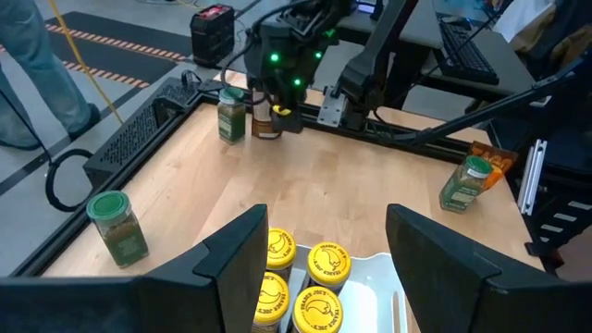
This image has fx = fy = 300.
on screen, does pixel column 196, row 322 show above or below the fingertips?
below
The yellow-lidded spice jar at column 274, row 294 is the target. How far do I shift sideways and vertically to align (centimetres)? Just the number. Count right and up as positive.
-3.4, -16.0
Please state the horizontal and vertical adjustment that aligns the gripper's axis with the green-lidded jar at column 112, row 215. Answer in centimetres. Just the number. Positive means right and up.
-22.5, -11.1
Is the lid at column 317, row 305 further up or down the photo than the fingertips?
down
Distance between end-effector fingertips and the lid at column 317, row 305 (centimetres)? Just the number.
21.5
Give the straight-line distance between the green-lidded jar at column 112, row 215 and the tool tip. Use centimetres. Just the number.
32.4
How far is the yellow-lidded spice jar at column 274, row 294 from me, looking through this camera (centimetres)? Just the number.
29.3
